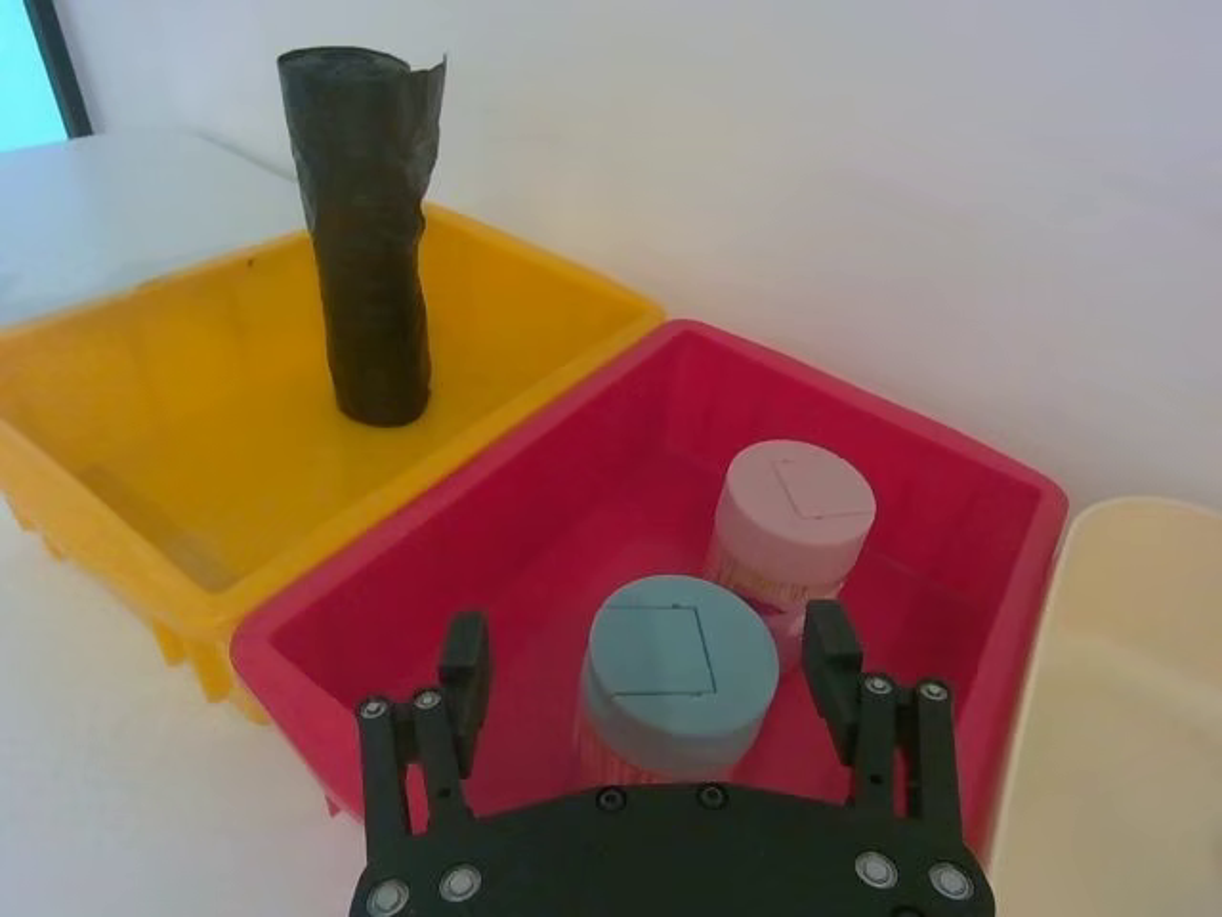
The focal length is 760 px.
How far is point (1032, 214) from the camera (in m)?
0.321
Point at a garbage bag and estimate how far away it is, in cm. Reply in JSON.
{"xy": [363, 113], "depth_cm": 27.4}
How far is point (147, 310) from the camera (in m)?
0.322
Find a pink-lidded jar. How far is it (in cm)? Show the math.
Location: (795, 507)
Edge pixels: (717, 509), (840, 582)
Size in pixels = sqrt((840 - 717)**2 + (582 - 509)**2) = 143 px
Physical size ~ 4.7 cm
Distance = focal length * physical size / size in pixels = 760 * 4.7 / 143 = 25.0 cm
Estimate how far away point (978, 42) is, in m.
0.301
